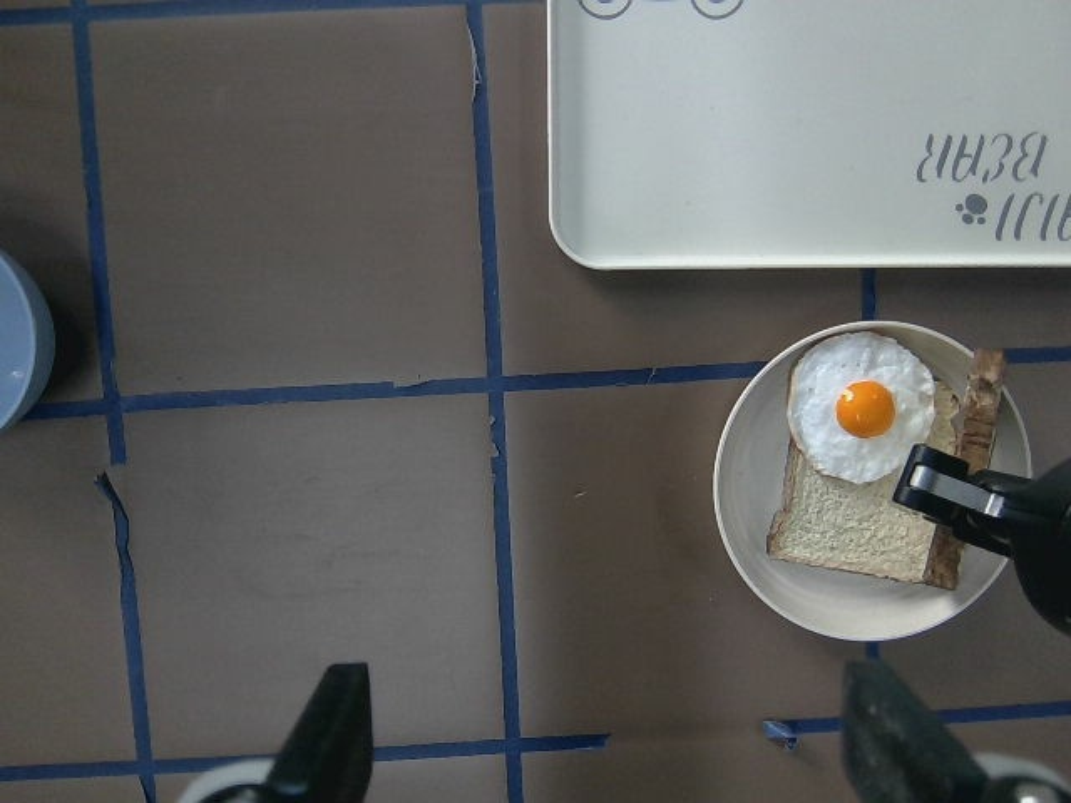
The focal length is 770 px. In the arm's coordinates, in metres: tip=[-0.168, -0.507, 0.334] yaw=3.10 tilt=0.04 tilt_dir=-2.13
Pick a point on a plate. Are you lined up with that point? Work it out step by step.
Plate: pixel (830, 603)
Going straight down, the gripper lands at: (548, 457)
Gap right in the picture: about 0.181 m
Gap up in the picture: about -0.095 m
Picture right, in the arm's axes = (cos(yaw), sin(yaw)) = (cos(3.10), sin(3.10)) = (-0.999, 0.042)
Picture up, in the arm's axes = (-sin(yaw), cos(yaw)) = (-0.042, -0.999)
Move = gap right * picture right + gap up * picture up = 0.181 * (-0.999, 0.042) + (-0.095) * (-0.042, -0.999) = (-0.177, 0.103) m
Target = tip + move = (-0.168, -0.507) + (-0.177, 0.103) = (-0.345, -0.404) m
Length of the move = sqrt((-0.177)^2 + 0.103^2) = 0.205 m
Lined up (within 0.02 m)? 0.205 >= 0.02, so no
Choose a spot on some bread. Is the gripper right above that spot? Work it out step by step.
Bread: pixel (834, 522)
Going straight down, the gripper lands at: (548, 457)
Gap right in the picture: about 0.179 m
Gap up in the picture: about -0.040 m
Picture right, in the arm's axes = (cos(yaw), sin(yaw)) = (cos(3.10), sin(3.10)) = (-0.999, 0.042)
Picture up, in the arm's axes = (-sin(yaw), cos(yaw)) = (-0.042, -0.999)
Move = gap right * picture right + gap up * picture up = 0.179 * (-0.999, 0.042) + (-0.040) * (-0.042, -0.999) = (-0.177, 0.047) m
Target = tip + move = (-0.168, -0.507) + (-0.177, 0.047) = (-0.345, -0.460) m
Length of the move = sqrt((-0.177)^2 + 0.047^2) = 0.183 m
Lined up (within 0.02 m)? 0.183 >= 0.02, so no
